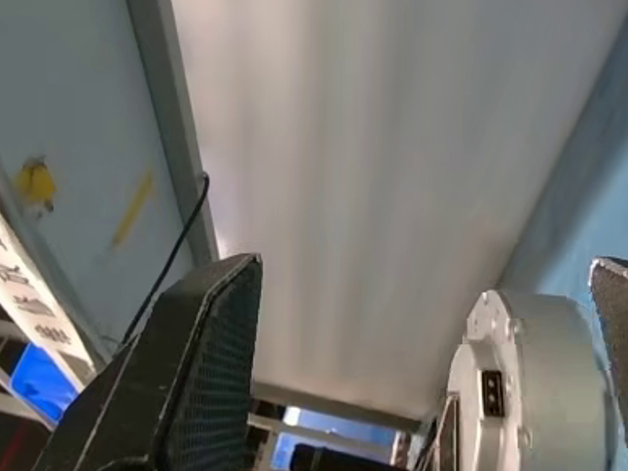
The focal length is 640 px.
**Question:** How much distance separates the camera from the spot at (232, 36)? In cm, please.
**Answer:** approx. 64.8 cm

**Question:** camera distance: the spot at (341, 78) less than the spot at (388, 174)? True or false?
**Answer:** true

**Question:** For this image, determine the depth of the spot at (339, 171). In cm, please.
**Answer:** approx. 79.4 cm

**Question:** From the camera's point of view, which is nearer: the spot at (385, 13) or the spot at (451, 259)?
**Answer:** the spot at (385, 13)

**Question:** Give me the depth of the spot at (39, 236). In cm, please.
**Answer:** approx. 41.9 cm

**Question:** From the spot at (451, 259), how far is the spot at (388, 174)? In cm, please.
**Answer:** approx. 17.4 cm

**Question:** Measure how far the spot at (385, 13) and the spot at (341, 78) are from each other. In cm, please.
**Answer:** approx. 10.1 cm

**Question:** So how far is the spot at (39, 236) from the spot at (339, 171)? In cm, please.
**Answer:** approx. 43.6 cm

